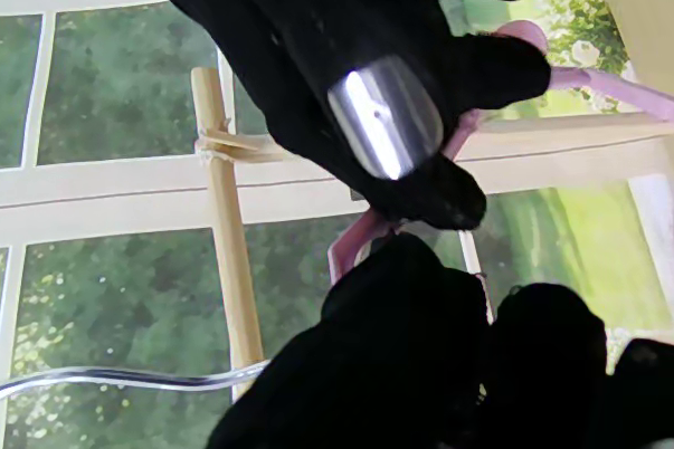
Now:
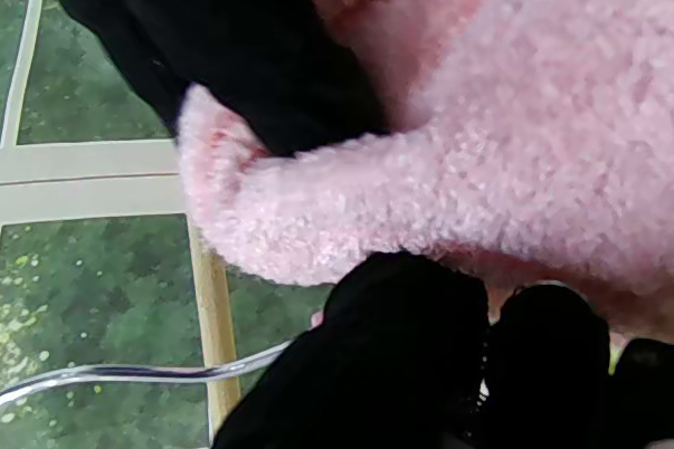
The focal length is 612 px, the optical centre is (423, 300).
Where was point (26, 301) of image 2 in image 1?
[53, 318]
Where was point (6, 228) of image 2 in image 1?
[30, 247]
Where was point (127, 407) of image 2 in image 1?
[155, 420]
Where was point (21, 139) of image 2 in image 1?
[41, 159]
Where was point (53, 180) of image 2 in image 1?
[73, 198]
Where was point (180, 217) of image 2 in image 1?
[202, 231]
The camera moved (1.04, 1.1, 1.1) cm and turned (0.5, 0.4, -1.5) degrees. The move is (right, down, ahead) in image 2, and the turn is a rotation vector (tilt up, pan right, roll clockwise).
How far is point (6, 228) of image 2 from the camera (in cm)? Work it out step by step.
Same point in image 1: (30, 247)
Lens distortion: small
With the camera's turn undone = (30, 247) rotated by (-0.5, -0.4, 1.5) degrees = (26, 242)
Parallax in x = 26 - 6 = 20 px
Pixels from centre = 26 - 423 = -397 px
Depth = (focal length * move right - pixels from centre * move ahead) / parallax = (612 * 1.04 - (-397) * 1.1) / 20 = (636.48 - (-436.7)) / 20 = 1073.18 / 20 = 53.7 cm
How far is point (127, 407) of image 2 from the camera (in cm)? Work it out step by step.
Same point in image 1: (155, 420)
Lens distortion: small
With the camera's turn undone = (155, 420) rotated by (-0.5, -0.4, 1.5) degrees = (146, 419)
Parallax in x = 146 - 127 = 19 px
Pixels from centre = 146 - 423 = -277 px
Depth = (focal length * move right - pixels from centre * move ahead) / parallax = (612 * 1.04 - (-277) * 1.1) / 19 = (636.48 - (-304.7)) / 19 = 941.18 / 19 = 49.5 cm
